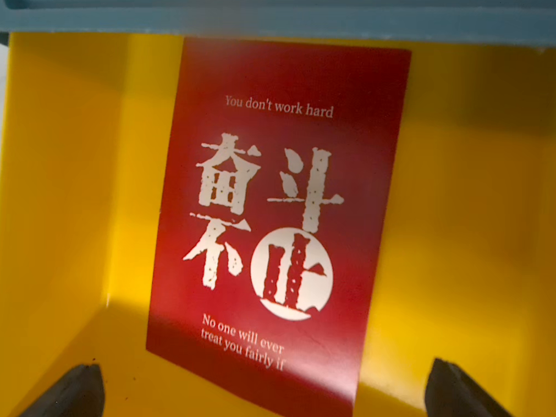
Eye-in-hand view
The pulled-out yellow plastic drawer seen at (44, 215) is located 11.6 cm from the end effector's fingertips.
